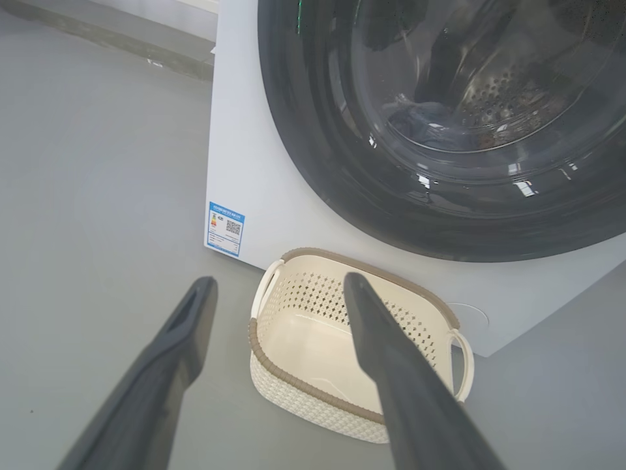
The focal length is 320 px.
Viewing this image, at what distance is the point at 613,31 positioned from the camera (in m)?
0.272

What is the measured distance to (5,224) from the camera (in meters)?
0.490

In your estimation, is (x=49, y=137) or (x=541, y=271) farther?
(x=49, y=137)

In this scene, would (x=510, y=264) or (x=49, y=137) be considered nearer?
(x=510, y=264)

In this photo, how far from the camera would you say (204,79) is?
3.244 ft

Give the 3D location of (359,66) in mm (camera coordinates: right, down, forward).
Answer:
(51, -183, 341)

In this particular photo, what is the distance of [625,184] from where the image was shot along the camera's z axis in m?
0.309

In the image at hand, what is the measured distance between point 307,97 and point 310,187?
108mm

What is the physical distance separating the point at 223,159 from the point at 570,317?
0.841m

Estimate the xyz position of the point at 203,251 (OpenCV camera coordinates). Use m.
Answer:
(-0.203, 0.032, 0.574)

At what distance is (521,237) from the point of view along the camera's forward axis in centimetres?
35.9

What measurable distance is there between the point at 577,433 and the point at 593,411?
8.0 cm

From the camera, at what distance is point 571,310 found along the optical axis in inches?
30.43

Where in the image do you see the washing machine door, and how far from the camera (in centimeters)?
[302,150], 36.7 centimeters

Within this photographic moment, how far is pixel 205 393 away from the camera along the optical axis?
41.7 centimetres

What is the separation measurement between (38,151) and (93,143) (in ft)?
0.359

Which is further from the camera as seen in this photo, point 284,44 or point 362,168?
point 362,168

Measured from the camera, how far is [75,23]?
952mm
